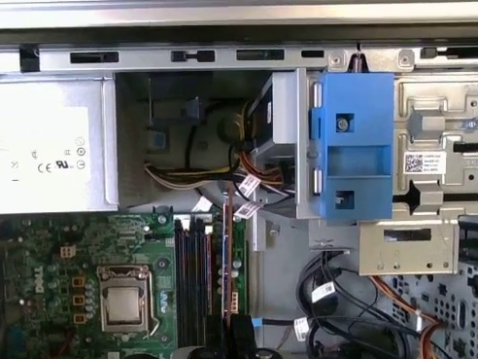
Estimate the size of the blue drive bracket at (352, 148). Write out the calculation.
True size: about 8.2 cm
Edge pixels: (352, 73), (352, 220)
Size in the image = 220 - 73 = 147 px
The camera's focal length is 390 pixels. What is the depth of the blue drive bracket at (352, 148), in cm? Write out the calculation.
Distance = focal length * true size / size in the image = 390 * 8.2 / 147 = 21.8 cm
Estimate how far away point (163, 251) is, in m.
0.376
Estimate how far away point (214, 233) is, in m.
0.374
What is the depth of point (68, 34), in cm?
20.7
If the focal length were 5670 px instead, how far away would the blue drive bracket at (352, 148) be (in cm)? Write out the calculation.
Distance = focal length * true size / size in the image = 5670 * 8.2 / 147 = 316.3 cm
